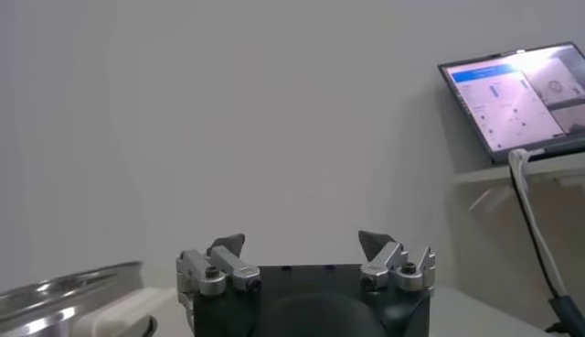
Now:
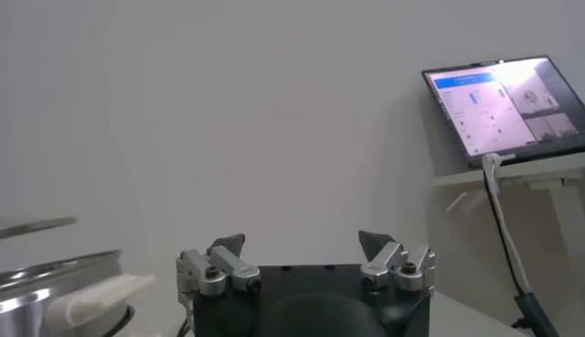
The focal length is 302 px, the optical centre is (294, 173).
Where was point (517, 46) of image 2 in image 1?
[539, 33]
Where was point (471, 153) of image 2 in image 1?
[493, 148]
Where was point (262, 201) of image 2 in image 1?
[279, 204]
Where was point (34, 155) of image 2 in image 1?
[54, 167]
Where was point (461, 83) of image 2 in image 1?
[480, 76]
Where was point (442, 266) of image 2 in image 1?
[467, 267]
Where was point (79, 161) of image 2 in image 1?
[97, 171]
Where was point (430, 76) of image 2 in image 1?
[447, 70]
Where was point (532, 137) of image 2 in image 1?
[559, 130]
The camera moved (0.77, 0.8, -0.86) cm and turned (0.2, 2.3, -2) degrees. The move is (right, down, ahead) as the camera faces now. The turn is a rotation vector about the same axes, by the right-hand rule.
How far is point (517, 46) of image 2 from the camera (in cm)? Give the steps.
In image 1: (539, 33)
Lens distortion: small
Corrected for the turn = (539, 33) rotated by (-0.2, -2.3, 2) degrees = (524, 47)
Parallax in x = 524 − 517 = 7 px, too small to triangulate
Estimated depth ≈ 72.3 cm
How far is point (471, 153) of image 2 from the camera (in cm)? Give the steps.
In image 1: (493, 148)
Lens distortion: small
Corrected for the turn = (493, 148) rotated by (-0.2, -2.3, 2) degrees = (477, 156)
Parallax in x = 477 − 471 = 6 px, too small to triangulate
Estimated depth ≈ 57.3 cm
